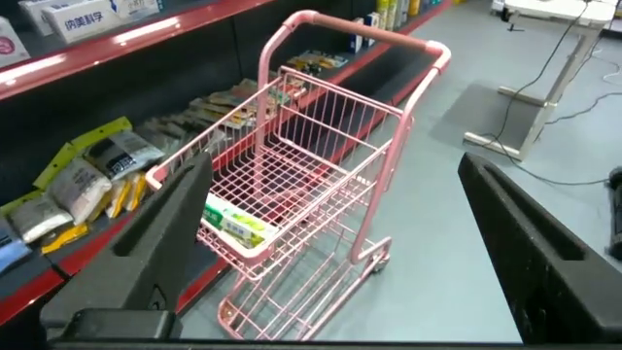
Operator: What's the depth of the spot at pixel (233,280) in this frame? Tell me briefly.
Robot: Somewhere near 119.6 centimetres.
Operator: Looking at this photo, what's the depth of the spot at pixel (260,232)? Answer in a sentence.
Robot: It's 61.0 centimetres away.
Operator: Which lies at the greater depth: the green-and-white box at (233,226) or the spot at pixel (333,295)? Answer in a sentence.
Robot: The farther one is the spot at pixel (333,295).
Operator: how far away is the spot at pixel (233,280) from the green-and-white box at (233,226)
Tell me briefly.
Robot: Approximately 65.0 centimetres.
